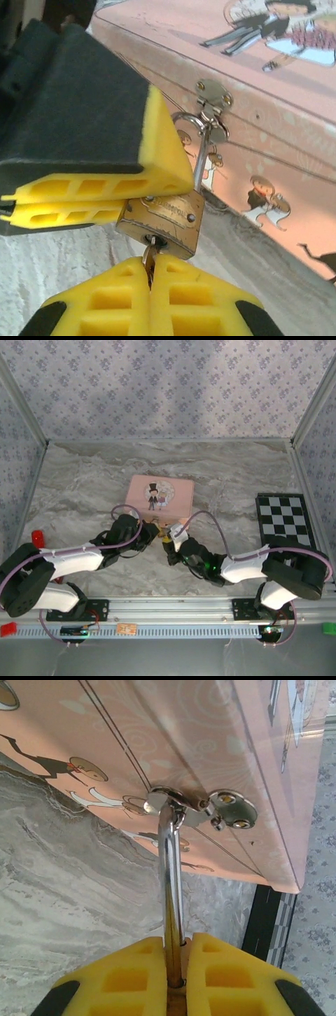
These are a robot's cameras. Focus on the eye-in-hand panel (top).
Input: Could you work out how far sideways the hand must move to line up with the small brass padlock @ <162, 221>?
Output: For the fingers to line up with the small brass padlock @ <162, 221>, the hand should shift 0.4 cm right.
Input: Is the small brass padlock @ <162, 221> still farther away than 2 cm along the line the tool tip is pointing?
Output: no
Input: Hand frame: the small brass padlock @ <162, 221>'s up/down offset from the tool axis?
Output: To line the gripper up with the small brass padlock @ <162, 221> in its own frame, it must move 1.5 cm up.
